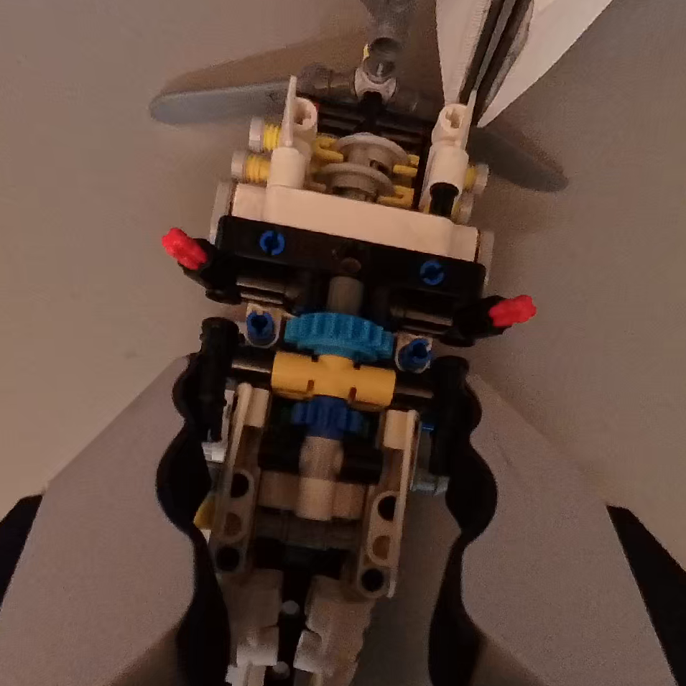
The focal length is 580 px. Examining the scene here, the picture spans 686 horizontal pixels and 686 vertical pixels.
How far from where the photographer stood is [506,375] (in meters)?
0.176

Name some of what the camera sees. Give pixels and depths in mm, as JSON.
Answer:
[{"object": "lego model", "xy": [339, 332], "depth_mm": 110}, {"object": "matching white link", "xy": [298, 123], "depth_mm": 137}]

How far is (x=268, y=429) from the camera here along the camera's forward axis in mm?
114

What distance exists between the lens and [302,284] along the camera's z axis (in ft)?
0.385

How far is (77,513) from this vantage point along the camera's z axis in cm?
8.5

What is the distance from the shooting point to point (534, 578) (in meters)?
0.074

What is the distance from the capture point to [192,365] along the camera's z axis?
0.123 m

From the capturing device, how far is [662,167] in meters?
0.187

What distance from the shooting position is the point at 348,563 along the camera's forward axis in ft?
0.385
